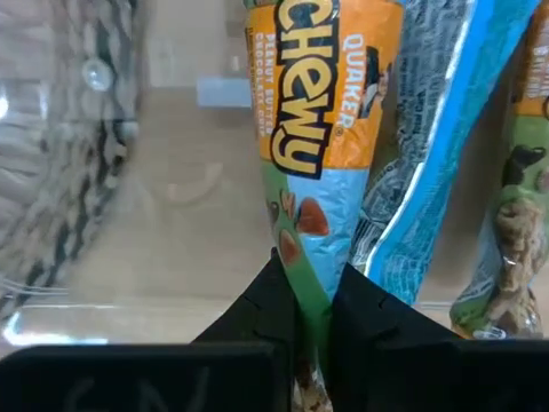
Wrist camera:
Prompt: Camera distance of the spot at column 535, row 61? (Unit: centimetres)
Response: Estimated at 10.4 centimetres.

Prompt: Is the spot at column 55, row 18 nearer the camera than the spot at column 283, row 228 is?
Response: no

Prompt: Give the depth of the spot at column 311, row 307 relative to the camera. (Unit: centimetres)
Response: 7.9 centimetres.

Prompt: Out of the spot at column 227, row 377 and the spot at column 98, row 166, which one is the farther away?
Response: The spot at column 98, row 166 is further away.

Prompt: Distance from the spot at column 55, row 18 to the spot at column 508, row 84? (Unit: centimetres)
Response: Roughly 14.9 centimetres in a straight line.

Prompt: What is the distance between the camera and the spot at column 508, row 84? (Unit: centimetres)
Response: The camera is 12.1 centimetres from the spot at column 508, row 84.

